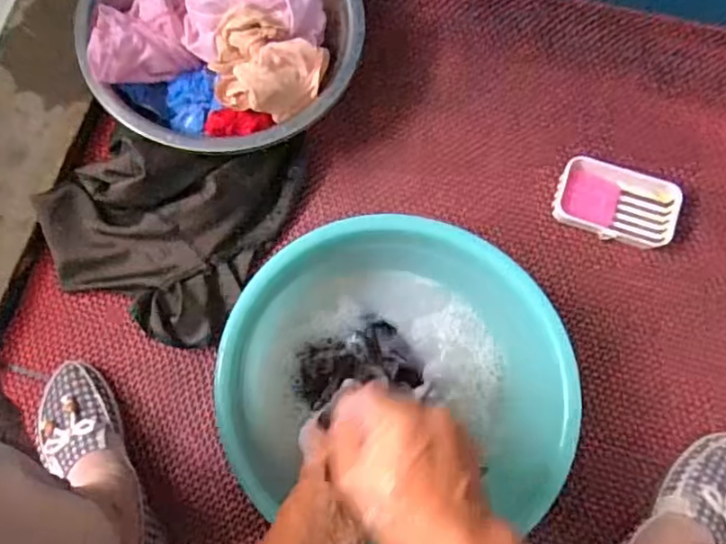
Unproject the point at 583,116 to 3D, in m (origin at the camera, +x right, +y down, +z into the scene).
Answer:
(0.262, -0.190, 0.815)

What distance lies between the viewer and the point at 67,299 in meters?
0.684

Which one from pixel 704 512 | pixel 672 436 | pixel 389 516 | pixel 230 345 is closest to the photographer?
pixel 389 516

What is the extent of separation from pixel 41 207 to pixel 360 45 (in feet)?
1.335

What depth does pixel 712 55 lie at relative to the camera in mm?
806

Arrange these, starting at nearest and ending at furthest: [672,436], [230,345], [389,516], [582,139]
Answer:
[389,516], [230,345], [672,436], [582,139]

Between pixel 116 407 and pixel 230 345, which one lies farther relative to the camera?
pixel 116 407

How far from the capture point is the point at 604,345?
2.472ft

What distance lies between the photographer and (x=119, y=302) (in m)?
0.688

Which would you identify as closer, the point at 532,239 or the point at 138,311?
the point at 138,311

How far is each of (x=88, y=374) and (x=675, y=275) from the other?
2.171ft

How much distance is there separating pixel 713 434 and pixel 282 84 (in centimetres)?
57.5

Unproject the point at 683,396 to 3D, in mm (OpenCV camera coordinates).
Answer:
(341, 137, 739)

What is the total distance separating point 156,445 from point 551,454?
405mm

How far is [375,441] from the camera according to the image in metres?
0.384

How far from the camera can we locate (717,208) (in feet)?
2.534

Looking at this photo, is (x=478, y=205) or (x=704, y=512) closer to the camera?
(x=704, y=512)

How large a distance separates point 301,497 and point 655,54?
0.694 meters

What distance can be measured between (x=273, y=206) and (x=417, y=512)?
17.32 inches

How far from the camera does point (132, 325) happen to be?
0.689m

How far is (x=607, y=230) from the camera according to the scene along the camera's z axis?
758 millimetres

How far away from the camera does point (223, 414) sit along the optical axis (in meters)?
0.560

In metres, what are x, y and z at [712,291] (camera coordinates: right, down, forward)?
(0.375, 0.022, 0.751)
